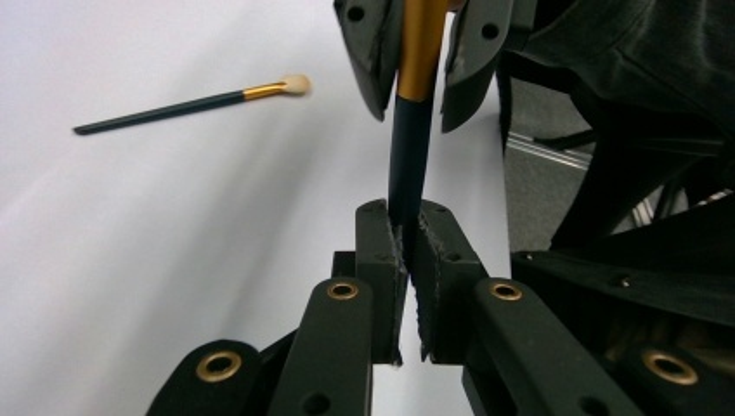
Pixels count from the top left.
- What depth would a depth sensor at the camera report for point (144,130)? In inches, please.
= 9.6
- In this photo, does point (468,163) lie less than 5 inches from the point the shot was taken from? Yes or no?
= No
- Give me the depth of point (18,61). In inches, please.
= 10.2
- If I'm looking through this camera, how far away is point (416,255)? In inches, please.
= 3.9
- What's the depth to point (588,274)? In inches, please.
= 13.4
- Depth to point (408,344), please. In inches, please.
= 7.6
